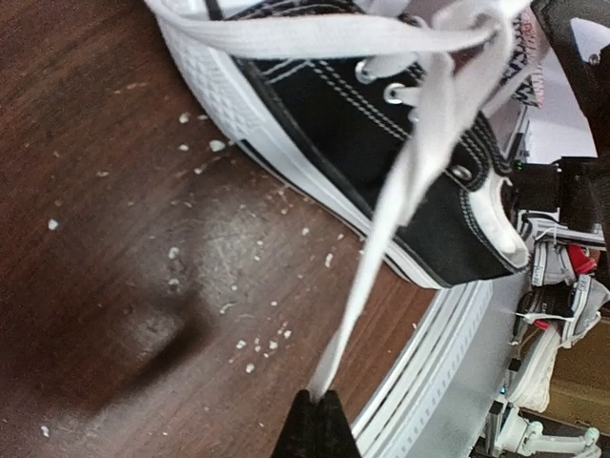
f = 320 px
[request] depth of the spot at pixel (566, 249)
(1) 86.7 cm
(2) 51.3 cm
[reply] (2) 51.3 cm
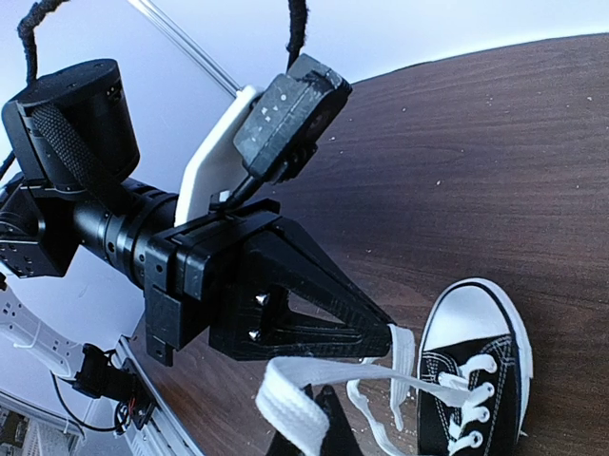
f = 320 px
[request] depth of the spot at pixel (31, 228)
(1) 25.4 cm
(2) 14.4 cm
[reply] (2) 14.4 cm
